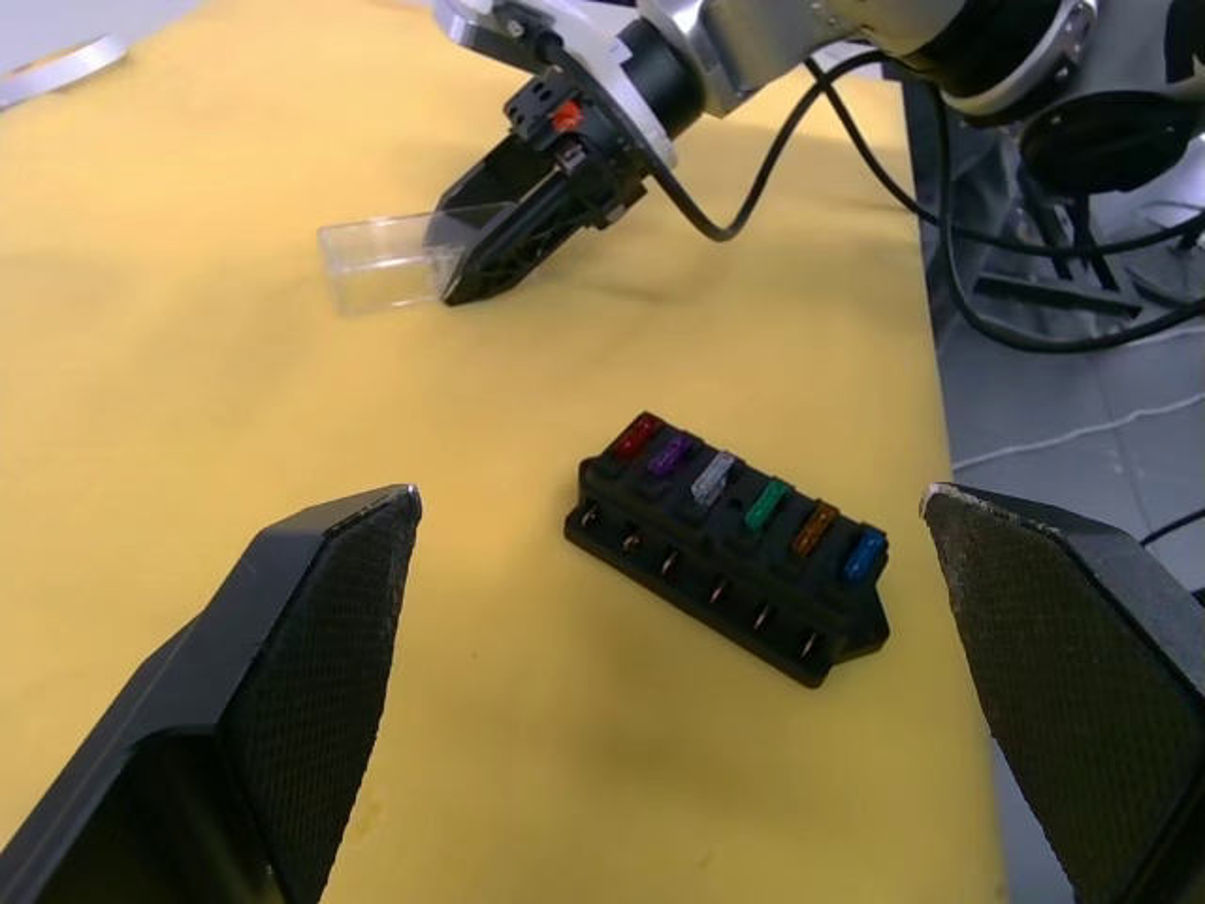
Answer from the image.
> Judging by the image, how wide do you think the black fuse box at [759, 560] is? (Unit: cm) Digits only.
5
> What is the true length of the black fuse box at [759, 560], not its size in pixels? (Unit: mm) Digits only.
104
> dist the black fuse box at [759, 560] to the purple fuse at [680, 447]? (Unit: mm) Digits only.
47
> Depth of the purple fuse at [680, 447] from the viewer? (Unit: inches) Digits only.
9
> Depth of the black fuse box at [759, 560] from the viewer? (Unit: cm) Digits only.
21
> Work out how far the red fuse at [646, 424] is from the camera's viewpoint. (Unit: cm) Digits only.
25
